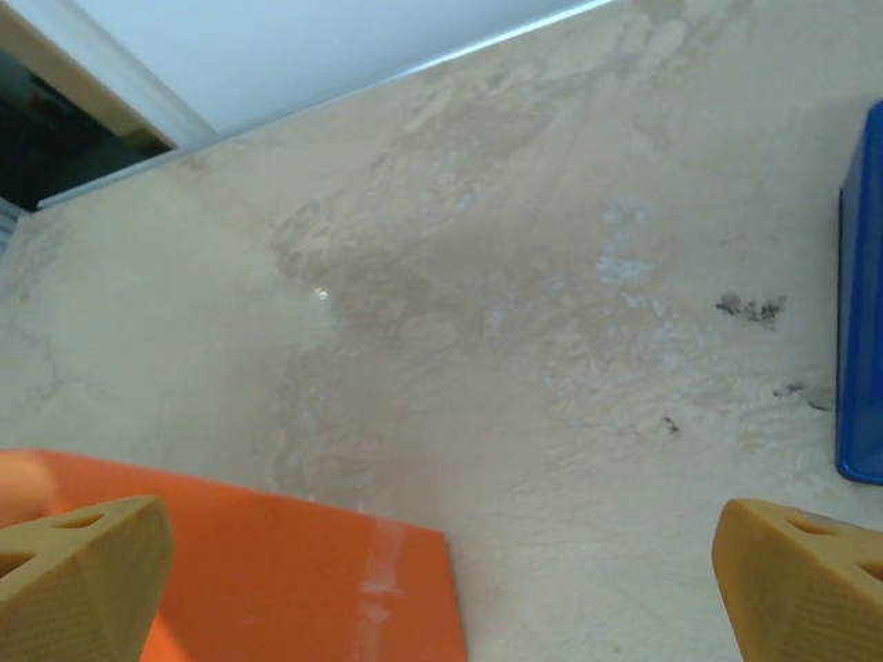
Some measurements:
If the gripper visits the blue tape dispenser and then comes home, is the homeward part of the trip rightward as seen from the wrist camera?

no

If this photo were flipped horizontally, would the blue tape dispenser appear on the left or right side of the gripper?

left

